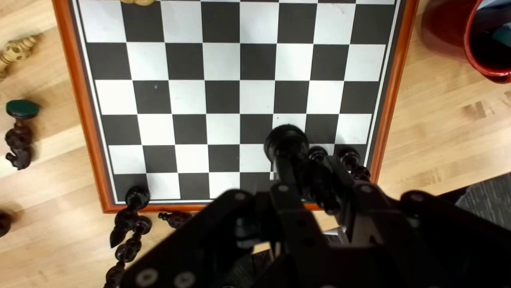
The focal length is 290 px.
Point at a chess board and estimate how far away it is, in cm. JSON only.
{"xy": [223, 97], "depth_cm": 33.5}
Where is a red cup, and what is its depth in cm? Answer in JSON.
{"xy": [445, 30], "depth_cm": 29.1}
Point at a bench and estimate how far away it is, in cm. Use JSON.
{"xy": [431, 144], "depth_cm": 39.3}
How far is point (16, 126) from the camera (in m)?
0.340
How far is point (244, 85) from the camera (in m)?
0.331
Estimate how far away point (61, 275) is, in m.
0.469
